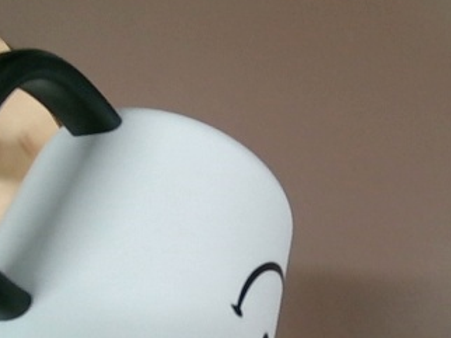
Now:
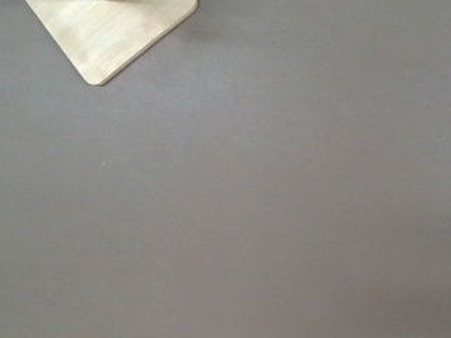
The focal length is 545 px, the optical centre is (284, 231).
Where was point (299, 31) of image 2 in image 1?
hidden
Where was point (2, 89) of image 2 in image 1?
out of view
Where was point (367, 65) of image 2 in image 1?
[318, 278]
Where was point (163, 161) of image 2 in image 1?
out of view
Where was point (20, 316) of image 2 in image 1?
out of view
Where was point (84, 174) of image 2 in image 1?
out of view
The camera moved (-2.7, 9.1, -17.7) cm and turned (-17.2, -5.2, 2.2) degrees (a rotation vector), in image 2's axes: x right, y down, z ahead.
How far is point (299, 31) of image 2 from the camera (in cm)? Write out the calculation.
Match in image 1: hidden, so can't triangulate
Depth: about 61.5 cm
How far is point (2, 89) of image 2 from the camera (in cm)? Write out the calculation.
Match in image 1: out of view, so can't triangulate
Depth: about 64.2 cm
